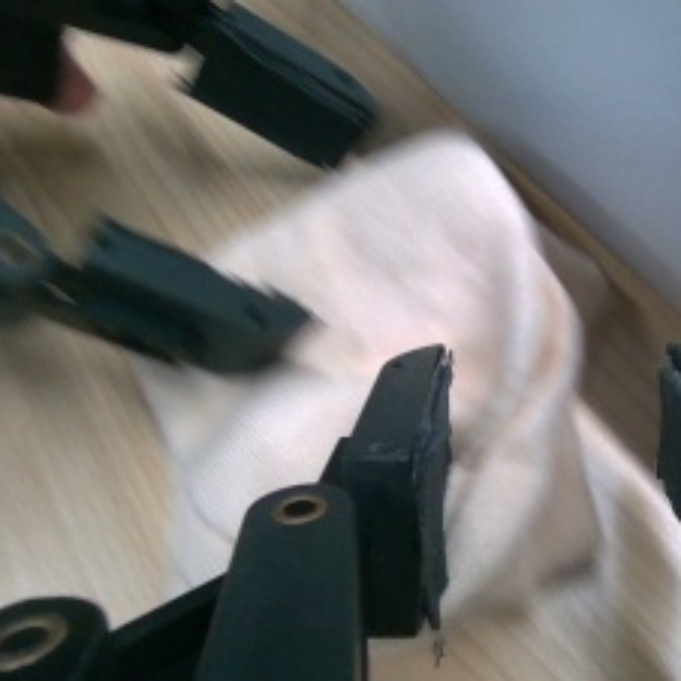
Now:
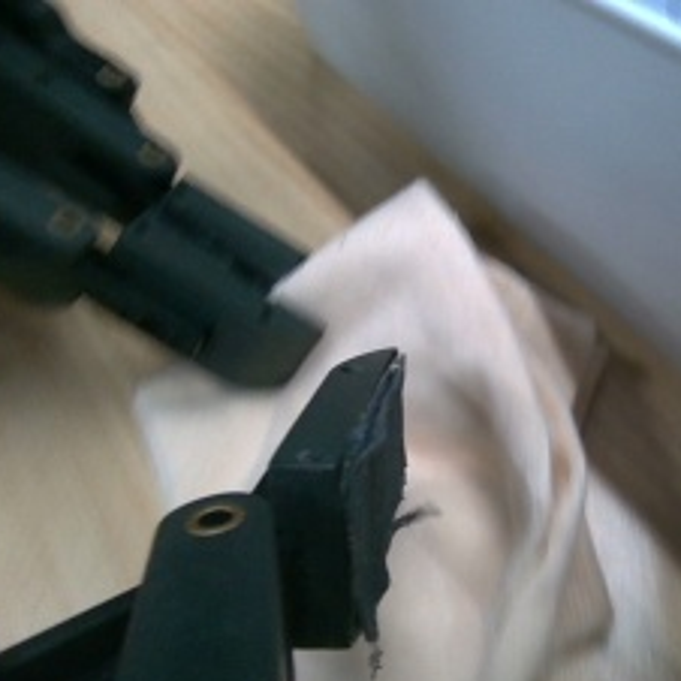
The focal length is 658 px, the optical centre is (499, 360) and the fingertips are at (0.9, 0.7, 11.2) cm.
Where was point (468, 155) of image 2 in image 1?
[483, 103]
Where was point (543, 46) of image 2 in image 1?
out of view
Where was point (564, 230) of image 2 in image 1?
[574, 175]
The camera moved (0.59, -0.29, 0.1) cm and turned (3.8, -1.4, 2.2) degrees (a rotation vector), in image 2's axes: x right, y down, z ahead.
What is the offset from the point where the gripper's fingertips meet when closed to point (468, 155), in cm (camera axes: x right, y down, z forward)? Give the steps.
In image 1: (483, 103)
Lens distortion: small
Corrected for the turn = (483, 103) rotated by (-3.8, 1.4, -2.2) degrees = (490, 153)
Disparity in x = 490 - 468 = 22 px
Pixels from centre = 490 - 499 = -9 px
Depth = (focal length * move right - pixels from centre * move ahead) / disparity = (658 * 0.59 - (-9) * 0.1) / 22 = (388.22 - (-0.9)) / 22 = 389.12 / 22 = 17.7 cm
Right of the camera = (x - centre x) * depth / focal length = (468 - 499) * 17.7 / 658 = -0.8 cm
Down from the camera = (y - centre y) * depth / focal length = (155 - 360) * 17.7 / 658 = -5.5 cm
Offset = (right, down, depth) - fingertips = (-0.8, -5.5, 17.7) - (0.9, 0.7, 11.2) = (-1.7, -6.2, 6.5) cm
Is that point where the fingertips would close? no
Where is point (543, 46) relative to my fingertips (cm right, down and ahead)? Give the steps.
In image 1: out of view, so can't triangulate
Depth ≈ 11.2 cm
Right of the camera = (x - centre x) * depth / focal length = (543 - 499) * 11.2 / 658 = 0.7 cm
Down from the camera = (y - centre y) * depth / focal length = (46 - 360) * 11.2 / 658 = -5.3 cm
Offset = (right, down, depth) - fingertips = (0.7, -5.3, 11.2) - (0.9, 0.7, 11.2) = (-0.2, -6.0, 0.0) cm
Is that point where the fingertips would close? no
